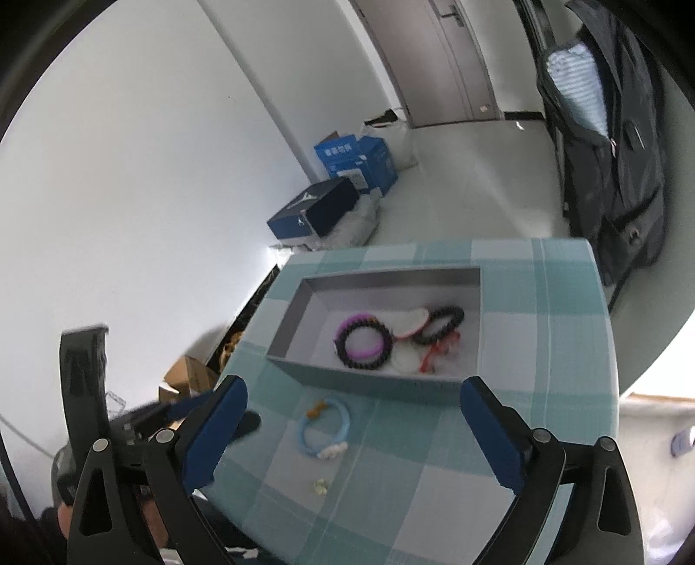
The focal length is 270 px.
Input: Please give distance of the spot at pixel (398, 248) from the spot at pixel (287, 125). Measure in millimeters. No need to be exact.
Output: approx. 1207 millimetres
Input: Looking at this photo, what's the depth of the spot at pixel (398, 248), in millimeters? No need to be exact.
Output: approx. 344 millimetres
Input: camera distance: the spot at pixel (415, 259) less than the spot at pixel (571, 349)?
Output: no
